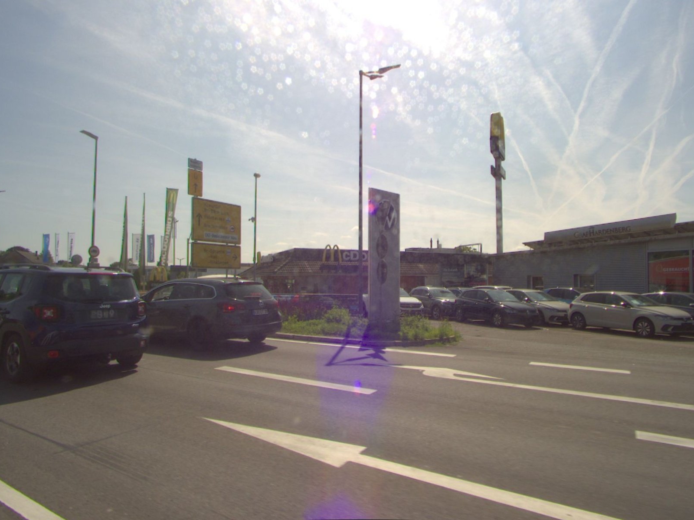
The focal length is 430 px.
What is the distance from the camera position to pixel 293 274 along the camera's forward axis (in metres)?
28.6

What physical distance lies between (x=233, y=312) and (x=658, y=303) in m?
14.6

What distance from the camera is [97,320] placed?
6.16 m

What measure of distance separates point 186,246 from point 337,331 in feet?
24.6

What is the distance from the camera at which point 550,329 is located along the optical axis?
1612cm

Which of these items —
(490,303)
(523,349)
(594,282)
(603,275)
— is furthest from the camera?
(594,282)

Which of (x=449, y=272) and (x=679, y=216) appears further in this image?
(x=449, y=272)

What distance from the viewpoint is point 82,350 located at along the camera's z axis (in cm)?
590

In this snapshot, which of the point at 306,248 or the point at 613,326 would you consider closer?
the point at 613,326

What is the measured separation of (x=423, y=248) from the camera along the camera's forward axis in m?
42.4

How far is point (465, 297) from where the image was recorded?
18.9m

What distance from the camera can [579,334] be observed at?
1455 centimetres

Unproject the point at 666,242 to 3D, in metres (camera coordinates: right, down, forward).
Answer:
(13.47, -0.73, 17.56)

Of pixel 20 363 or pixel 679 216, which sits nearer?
pixel 20 363

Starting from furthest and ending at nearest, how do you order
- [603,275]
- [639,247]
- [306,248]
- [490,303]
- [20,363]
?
[306,248], [603,275], [639,247], [490,303], [20,363]

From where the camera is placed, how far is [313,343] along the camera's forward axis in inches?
393

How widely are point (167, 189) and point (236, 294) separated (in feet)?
100

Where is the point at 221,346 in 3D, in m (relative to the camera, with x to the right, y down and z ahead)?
(-2.47, 1.66, 8.48)

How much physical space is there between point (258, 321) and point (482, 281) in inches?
843

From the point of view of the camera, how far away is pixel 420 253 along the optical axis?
34.4 meters

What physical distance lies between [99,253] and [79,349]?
754 inches

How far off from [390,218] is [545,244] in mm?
17665

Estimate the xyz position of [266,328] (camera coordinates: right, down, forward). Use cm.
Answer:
(-160, 132, 855)
